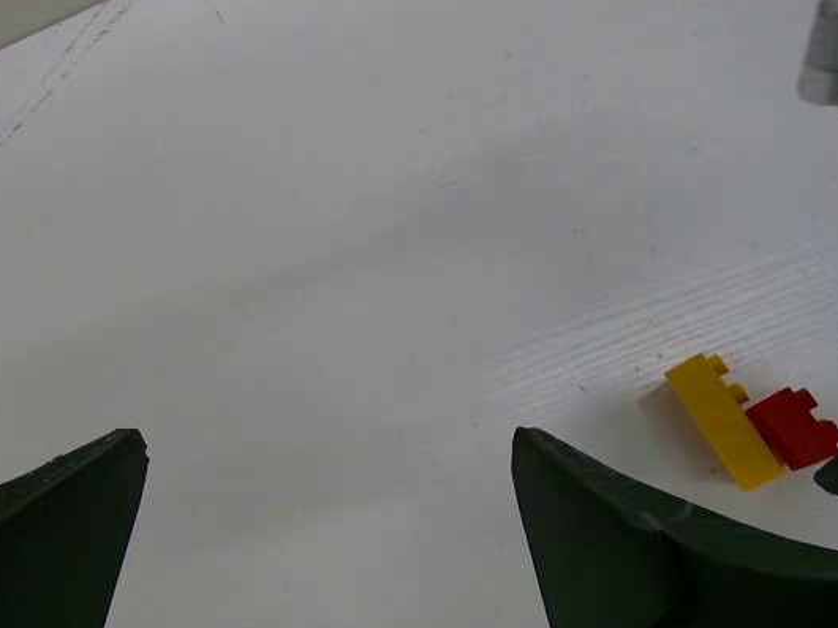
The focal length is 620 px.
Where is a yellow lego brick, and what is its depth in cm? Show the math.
Location: (713, 404)
Endpoints: (688, 359), (769, 482)
Span in pixels = sqrt((769 - 688)^2 + (482 - 359)^2) = 147 px
Actual span ≈ 6.3 cm
Distance = focal length * actual span / span in pixels = 620 * 6.3 / 147 = 26.6 cm
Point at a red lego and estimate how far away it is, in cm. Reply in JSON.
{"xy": [805, 440], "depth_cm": 25.4}
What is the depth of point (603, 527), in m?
0.097
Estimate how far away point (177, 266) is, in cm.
40.2
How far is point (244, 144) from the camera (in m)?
0.418
